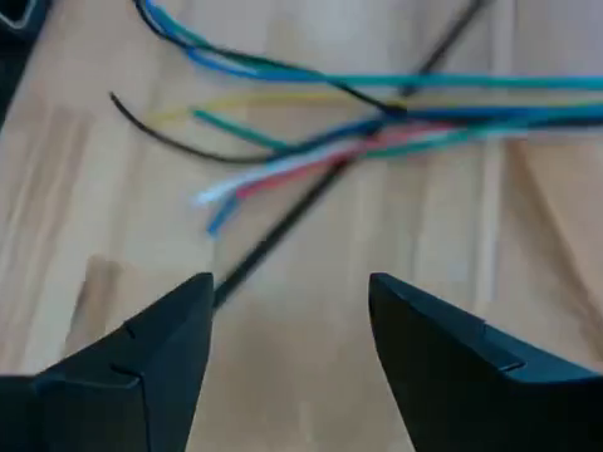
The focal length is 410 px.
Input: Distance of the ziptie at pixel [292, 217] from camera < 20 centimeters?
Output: yes
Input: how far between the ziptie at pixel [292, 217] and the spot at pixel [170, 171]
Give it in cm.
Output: about 4.7 centimeters
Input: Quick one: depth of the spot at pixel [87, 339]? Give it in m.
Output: about 0.128 meters
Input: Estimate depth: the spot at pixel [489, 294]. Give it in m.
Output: about 0.128 meters
